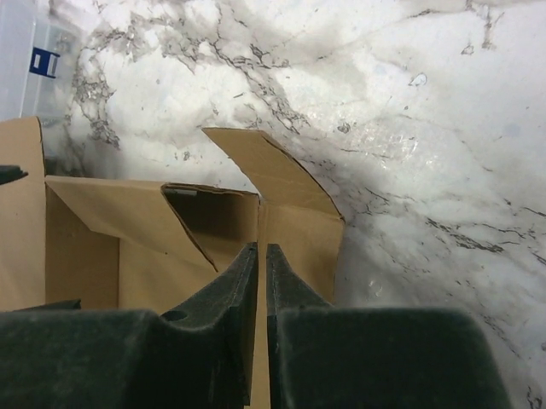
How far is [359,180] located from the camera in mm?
169

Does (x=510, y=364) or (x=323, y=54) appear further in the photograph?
(x=323, y=54)

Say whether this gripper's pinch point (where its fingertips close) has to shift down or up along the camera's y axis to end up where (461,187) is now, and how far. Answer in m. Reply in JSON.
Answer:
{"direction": "up", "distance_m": 0.028}

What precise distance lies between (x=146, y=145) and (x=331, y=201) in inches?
7.65

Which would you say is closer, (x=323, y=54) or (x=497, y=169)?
(x=497, y=169)

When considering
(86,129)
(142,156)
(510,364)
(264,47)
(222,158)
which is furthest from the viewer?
(86,129)

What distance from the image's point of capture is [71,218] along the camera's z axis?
283 mm

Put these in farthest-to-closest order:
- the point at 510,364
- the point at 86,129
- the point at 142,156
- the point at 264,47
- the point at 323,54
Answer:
the point at 86,129
the point at 142,156
the point at 264,47
the point at 323,54
the point at 510,364

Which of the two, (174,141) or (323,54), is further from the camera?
(174,141)

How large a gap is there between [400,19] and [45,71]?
14.32 inches

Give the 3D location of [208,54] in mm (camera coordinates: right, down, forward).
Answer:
(-48, -109, 237)

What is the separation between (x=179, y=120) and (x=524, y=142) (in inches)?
8.65

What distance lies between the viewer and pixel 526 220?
0.417ft

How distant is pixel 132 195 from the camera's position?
179mm

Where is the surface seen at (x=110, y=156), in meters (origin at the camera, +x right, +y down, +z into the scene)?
(-0.163, -0.050, 0.328)

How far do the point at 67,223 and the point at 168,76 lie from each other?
0.493 feet

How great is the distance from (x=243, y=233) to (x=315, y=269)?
0.191 feet

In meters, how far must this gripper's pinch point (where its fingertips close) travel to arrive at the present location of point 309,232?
0.038

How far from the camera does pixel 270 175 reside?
0.549ft

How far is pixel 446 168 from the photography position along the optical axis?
14.4 centimetres

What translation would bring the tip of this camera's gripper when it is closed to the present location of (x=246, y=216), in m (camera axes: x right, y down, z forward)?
(-0.013, -0.013, 0.063)

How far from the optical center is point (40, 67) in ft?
1.131

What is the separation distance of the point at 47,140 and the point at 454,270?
0.488m

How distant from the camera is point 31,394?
0.093ft

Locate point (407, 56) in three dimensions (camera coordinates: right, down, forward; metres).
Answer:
(0.061, -0.070, 0.153)

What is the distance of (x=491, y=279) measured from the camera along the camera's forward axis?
0.441ft

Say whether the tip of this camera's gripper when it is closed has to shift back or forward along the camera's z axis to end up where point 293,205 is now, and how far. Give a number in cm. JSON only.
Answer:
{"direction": "forward", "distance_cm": 3.0}
